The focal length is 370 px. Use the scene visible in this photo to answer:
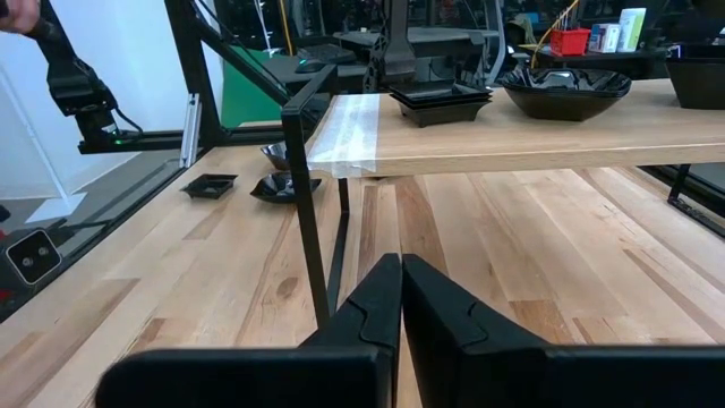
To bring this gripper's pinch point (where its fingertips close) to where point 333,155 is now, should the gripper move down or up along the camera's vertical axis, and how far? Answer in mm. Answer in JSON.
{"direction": "up", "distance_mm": 50}

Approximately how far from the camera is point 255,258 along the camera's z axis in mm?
398

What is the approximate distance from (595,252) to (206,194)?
1.624 ft

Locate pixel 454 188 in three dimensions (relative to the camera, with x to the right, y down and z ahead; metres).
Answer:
(0.126, -0.024, 0.518)

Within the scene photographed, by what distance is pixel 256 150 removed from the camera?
723 millimetres

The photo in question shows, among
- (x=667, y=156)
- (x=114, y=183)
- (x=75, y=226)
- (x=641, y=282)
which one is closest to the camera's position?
(x=667, y=156)

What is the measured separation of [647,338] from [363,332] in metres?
0.308

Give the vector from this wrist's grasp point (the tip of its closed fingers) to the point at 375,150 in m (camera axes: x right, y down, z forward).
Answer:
(-0.004, -0.054, 0.128)

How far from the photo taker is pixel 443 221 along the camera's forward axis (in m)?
0.442

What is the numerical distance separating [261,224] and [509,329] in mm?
429

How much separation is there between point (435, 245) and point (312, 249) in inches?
7.03

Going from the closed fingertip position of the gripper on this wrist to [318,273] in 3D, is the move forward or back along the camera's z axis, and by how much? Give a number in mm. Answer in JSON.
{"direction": "forward", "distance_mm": 162}

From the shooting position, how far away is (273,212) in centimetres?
48.8

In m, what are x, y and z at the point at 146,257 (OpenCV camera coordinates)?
(-0.247, 0.059, 0.414)

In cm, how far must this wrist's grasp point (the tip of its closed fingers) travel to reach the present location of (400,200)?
39.1

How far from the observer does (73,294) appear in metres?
0.363

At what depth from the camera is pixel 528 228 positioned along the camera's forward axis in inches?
16.32

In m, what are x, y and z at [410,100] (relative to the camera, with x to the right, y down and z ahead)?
(0.033, -0.077, 0.269)

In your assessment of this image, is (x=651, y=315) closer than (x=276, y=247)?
Yes

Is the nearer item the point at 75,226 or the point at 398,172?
the point at 398,172

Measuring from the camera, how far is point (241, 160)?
2.217 ft

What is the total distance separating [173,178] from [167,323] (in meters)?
0.369

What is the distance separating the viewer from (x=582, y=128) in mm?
248

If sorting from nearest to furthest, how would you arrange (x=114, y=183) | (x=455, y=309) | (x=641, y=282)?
1. (x=455, y=309)
2. (x=641, y=282)
3. (x=114, y=183)

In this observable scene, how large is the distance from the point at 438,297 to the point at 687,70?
0.314 metres

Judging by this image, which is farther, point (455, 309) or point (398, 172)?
point (398, 172)

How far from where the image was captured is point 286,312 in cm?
32.3
